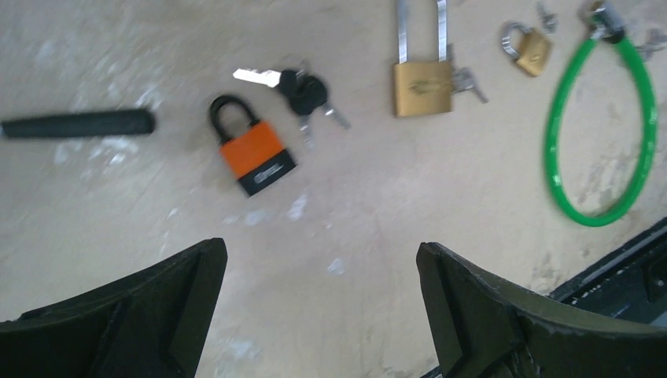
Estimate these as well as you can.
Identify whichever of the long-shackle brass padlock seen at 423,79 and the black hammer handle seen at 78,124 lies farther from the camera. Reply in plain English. Between the long-shackle brass padlock seen at 423,79 and the black hammer handle seen at 78,124, the object deeper in the scene is the long-shackle brass padlock.
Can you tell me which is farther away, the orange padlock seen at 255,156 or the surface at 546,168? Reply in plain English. Between the surface at 546,168 and the orange padlock seen at 255,156, the one that lies farther from the camera is the surface at 546,168.
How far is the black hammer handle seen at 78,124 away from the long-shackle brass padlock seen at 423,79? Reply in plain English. Going straight from the black hammer handle seen at 78,124 to the long-shackle brass padlock seen at 423,79 covers 10.2 in.
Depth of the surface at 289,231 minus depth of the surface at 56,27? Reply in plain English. The front-to-back separation from the surface at 56,27 back to the surface at 289,231 is 3.3 in.
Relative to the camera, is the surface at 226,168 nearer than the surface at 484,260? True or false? true
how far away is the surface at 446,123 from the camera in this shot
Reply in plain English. The range from the camera to the surface at 446,123 is 12.9 in.
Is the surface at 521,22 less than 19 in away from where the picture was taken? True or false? true
